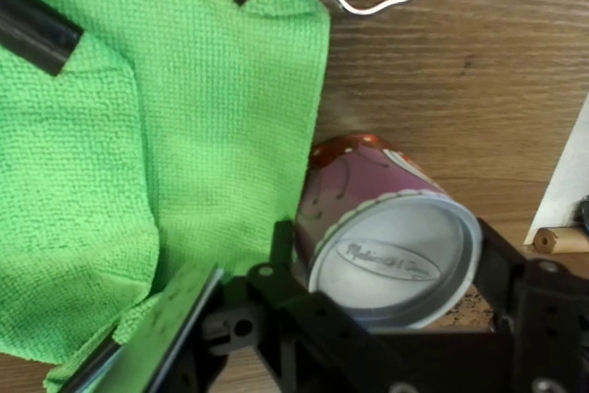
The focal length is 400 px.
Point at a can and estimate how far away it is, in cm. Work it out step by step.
Pixel: (390, 236)
Edges: (304, 186), (464, 293)
Apparent size = √((464 − 304)² + (293 − 186)²) = 192 px
True size ≈ 7.8 cm
Distance = focal length × true size / apparent size = 400 × 7.8 / 192 = 16.2 cm
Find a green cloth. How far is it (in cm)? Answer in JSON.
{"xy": [135, 154], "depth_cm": 15.0}
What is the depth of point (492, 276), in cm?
13.8
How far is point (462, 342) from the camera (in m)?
0.092
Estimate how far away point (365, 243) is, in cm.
15.4
